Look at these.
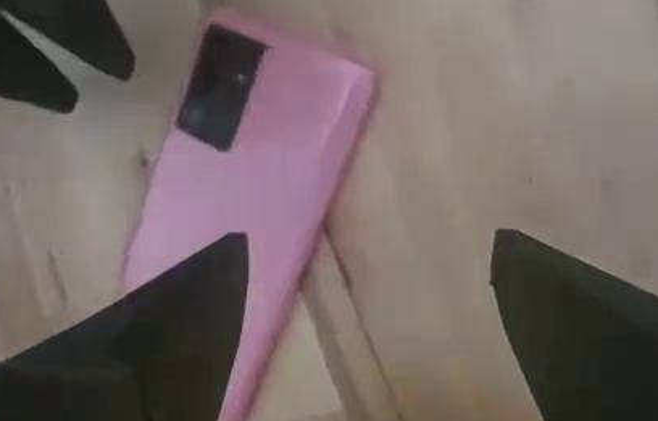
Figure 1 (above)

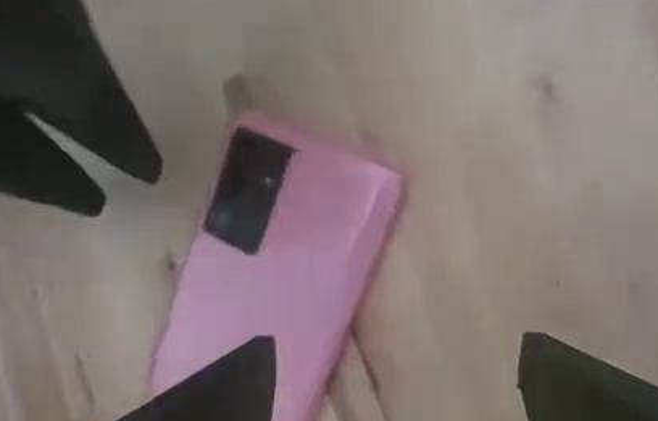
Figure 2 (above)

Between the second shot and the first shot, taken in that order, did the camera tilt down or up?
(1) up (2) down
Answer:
(2) down
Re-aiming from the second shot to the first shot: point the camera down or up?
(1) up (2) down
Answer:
(2) down
